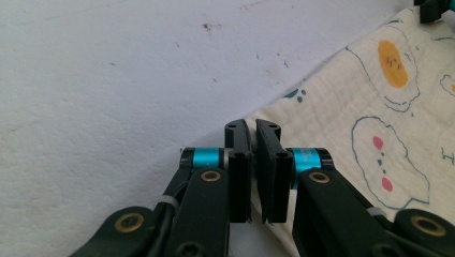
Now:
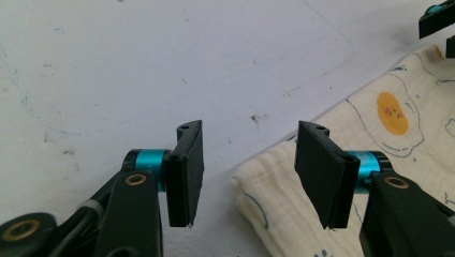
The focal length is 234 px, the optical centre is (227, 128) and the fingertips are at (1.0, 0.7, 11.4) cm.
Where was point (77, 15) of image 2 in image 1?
out of view
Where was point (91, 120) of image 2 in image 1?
[10, 12]
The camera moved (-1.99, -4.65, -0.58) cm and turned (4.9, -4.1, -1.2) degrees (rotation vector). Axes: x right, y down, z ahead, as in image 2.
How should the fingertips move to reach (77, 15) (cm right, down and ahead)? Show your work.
In image 1: out of view, so can't triangulate
Depth by eye ≈ 17.9 cm
Right of the camera ≈ -11.6 cm
Down from the camera ≈ -8.8 cm
Offset = (right, down, depth) - fingertips = (-11.6, -8.8, 17.9) - (1.0, 0.7, 11.4) = (-12.6, -9.5, 6.5) cm
Between the fingers? no
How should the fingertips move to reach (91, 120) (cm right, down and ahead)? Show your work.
In image 1: (10, 12)
Lens distortion: small
Corrected for the turn = (10, 12) rotated by (-4.9, 4.1, 1.2) degrees = (48, 38)
Parallax in y = 38 - 120 = -82 px
Pixels from centre = 38 - 128 = -90 px
Depth = (focal length × move down - pixels from centre × move ahead) / parallax = (234 × (-4.65) - (-90) × (-0.58)) / (-82) = (-1088.1 - 52.2) / (-82) = -1140.3 / (-82) = 13.9 cm
Right of the camera = (x - centre x) × depth / focal length = (91 - 227) × 13.9 / 234 = -8.1 cm
Down from the camera = (y - centre y) × depth / focal length = (120 - 128) × 13.9 / 234 = -0.5 cm
Offset = (right, down, depth) - fingertips = (-8.1, -0.5, 13.9) - (1.0, 0.7, 11.4) = (-9.1, -1.2, 2.5) cm
Between the fingers? no
